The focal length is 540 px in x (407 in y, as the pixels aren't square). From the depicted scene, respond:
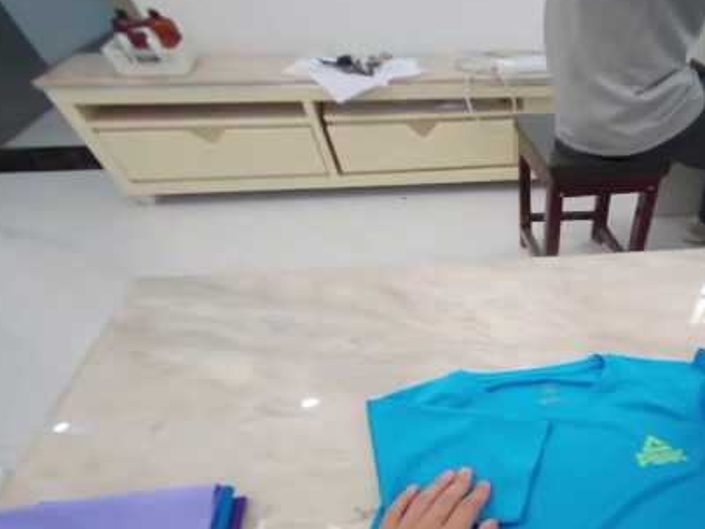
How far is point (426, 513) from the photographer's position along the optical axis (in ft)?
1.35

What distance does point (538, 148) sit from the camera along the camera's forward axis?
1324 mm

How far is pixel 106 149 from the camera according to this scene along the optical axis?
2177 mm

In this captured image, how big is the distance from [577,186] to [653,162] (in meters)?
0.27

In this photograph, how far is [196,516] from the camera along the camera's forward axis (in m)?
0.47

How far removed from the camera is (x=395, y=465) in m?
0.50

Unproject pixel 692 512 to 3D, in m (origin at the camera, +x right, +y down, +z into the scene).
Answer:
(0.276, 0.275, 0.364)

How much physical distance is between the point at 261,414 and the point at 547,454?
0.31 meters

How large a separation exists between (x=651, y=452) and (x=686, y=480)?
2.04 inches

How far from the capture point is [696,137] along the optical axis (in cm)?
111.9

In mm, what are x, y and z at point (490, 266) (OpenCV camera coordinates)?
(194, -6, 833)

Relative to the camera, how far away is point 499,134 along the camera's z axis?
1.85 m

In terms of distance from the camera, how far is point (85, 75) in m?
2.02

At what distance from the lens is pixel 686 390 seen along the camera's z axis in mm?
508

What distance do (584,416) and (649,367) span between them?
4.77 inches

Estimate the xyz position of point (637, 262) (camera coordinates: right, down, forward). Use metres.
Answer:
(0.418, -0.026, 0.786)
